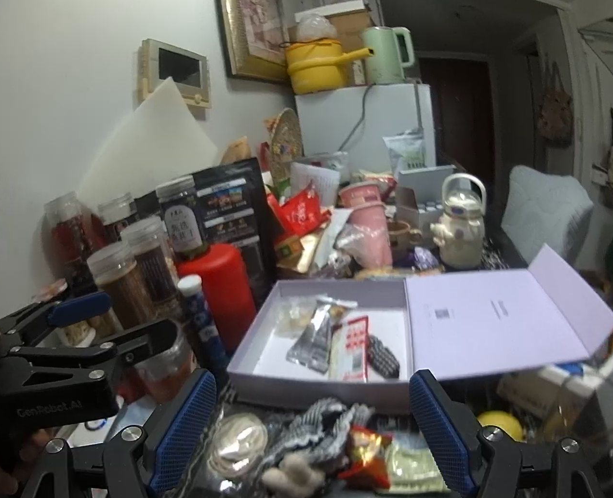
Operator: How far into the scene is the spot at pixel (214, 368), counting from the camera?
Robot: Roughly 41.0 centimeters.
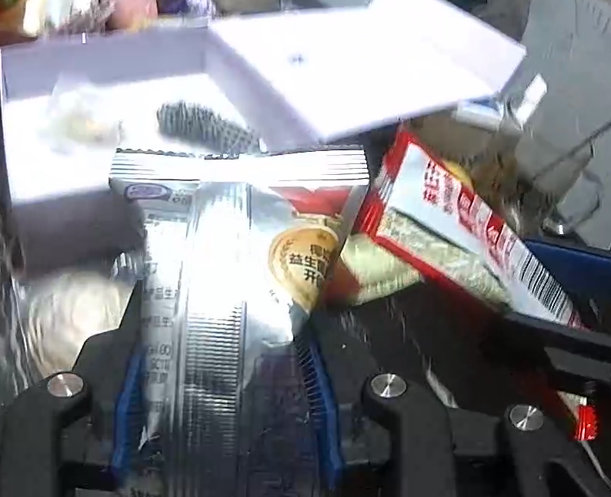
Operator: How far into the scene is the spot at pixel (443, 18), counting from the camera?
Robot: Roughly 47.9 centimeters.
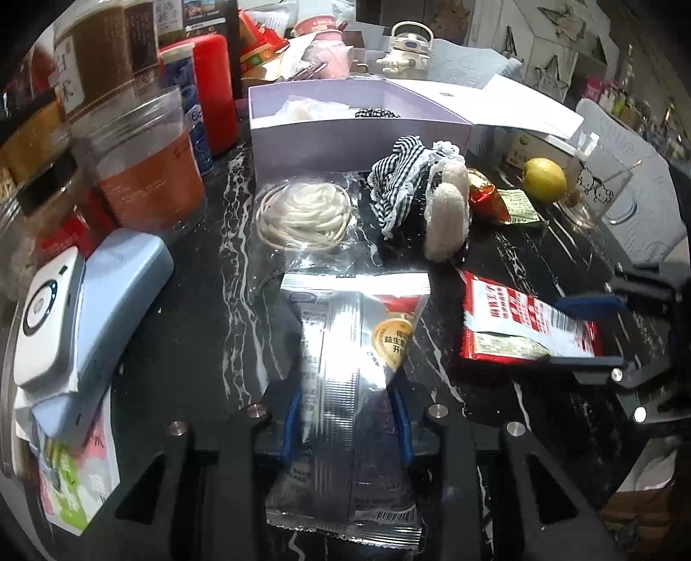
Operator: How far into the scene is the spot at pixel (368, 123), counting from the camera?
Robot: Roughly 19.4 centimeters.
